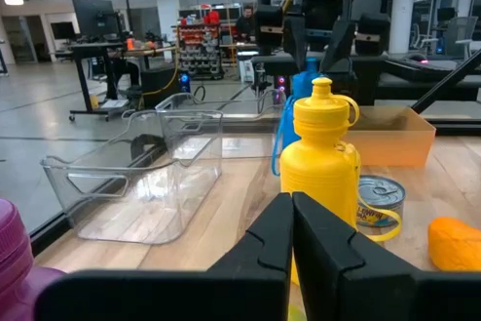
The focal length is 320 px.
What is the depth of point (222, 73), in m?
5.223
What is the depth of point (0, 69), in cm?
521.7
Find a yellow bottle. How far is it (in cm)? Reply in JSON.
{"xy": [319, 165], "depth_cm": 25.9}
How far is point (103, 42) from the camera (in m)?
4.015
